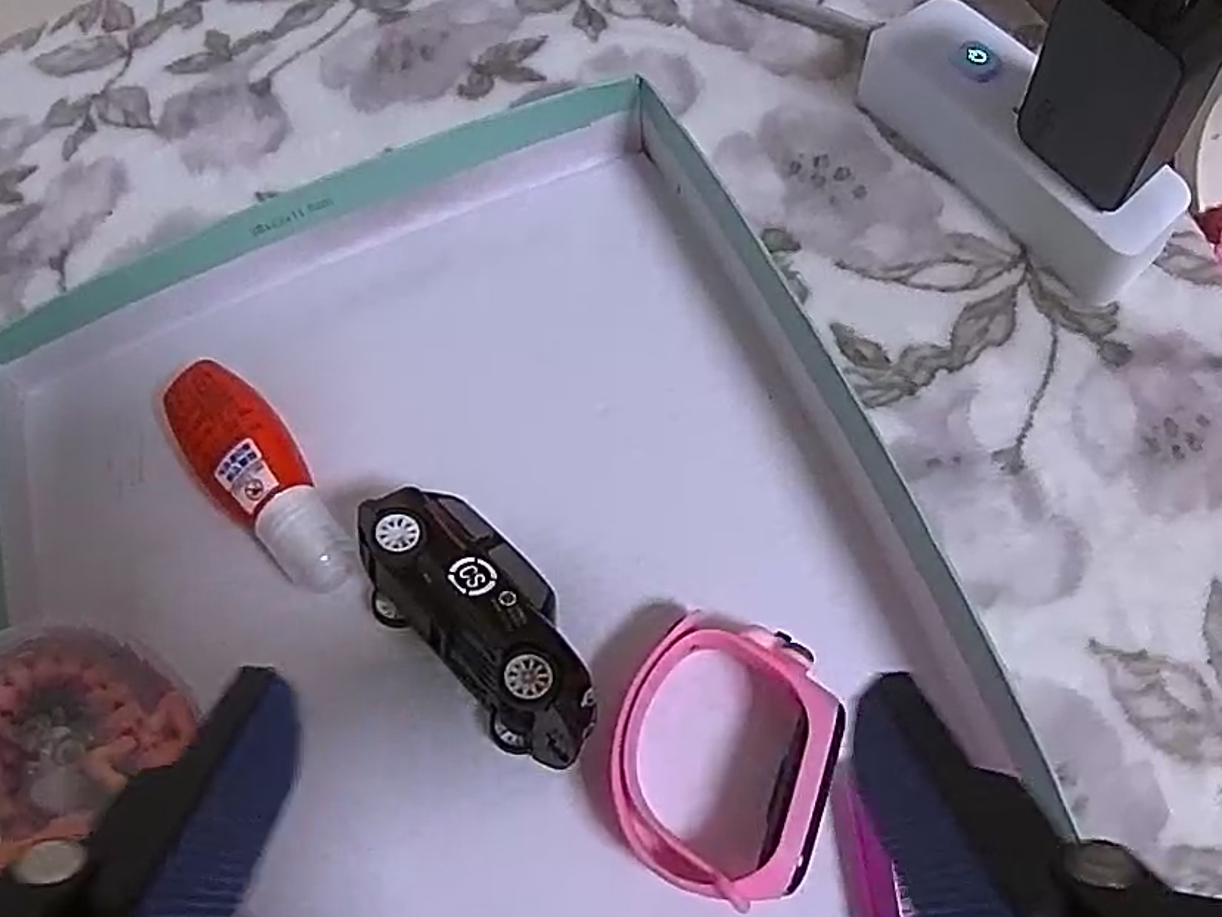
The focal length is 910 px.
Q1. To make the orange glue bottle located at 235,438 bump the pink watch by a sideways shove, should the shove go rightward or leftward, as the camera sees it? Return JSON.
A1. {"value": "rightward"}

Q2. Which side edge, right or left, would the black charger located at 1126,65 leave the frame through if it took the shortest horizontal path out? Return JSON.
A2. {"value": "right"}

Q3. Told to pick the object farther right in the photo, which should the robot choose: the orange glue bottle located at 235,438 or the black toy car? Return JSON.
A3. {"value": "the black toy car"}

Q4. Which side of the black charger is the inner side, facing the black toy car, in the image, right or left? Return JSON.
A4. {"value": "left"}

